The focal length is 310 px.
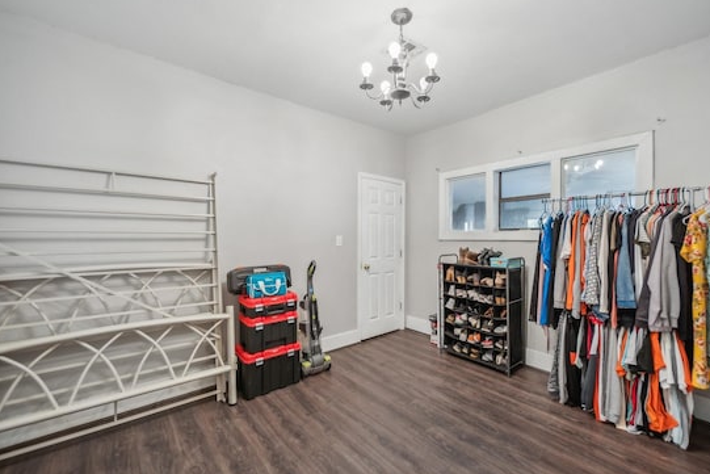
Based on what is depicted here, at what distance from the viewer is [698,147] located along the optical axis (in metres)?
2.13

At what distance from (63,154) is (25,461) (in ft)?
6.33

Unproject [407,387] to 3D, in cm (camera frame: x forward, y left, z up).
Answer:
(268, -47, -132)

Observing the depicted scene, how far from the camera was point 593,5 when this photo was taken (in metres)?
1.87

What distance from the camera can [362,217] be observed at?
3.93 m

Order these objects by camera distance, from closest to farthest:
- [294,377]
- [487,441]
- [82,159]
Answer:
[487,441] < [82,159] < [294,377]

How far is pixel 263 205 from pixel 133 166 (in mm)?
1058

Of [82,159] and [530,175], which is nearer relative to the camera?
[82,159]

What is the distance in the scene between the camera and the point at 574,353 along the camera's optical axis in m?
2.32

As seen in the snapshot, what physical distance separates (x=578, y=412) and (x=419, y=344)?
1758mm

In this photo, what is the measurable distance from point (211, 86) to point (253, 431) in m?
2.84

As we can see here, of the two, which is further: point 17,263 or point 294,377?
point 294,377

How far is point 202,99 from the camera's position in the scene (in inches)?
113

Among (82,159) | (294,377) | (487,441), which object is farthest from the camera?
(294,377)

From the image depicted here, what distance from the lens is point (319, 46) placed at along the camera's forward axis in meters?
2.41

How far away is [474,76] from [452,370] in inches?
108

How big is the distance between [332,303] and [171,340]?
1.62 m

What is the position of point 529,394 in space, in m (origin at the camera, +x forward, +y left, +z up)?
(2.50, -1.46, -1.31)

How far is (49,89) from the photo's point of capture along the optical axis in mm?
2279

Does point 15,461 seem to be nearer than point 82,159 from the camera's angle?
Yes

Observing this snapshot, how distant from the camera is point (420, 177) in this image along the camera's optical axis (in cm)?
425

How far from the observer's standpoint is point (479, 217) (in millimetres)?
3731

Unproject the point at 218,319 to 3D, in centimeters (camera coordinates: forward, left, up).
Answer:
(253, 106, -66)
